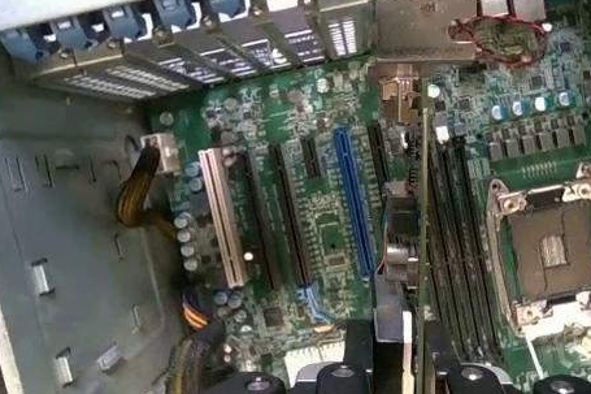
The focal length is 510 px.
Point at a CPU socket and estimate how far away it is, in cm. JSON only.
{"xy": [552, 236], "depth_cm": 31.7}
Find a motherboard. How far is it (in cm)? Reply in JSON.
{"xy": [563, 260], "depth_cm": 31.9}
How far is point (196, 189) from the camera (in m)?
0.315
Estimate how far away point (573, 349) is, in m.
0.325
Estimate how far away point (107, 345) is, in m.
0.241
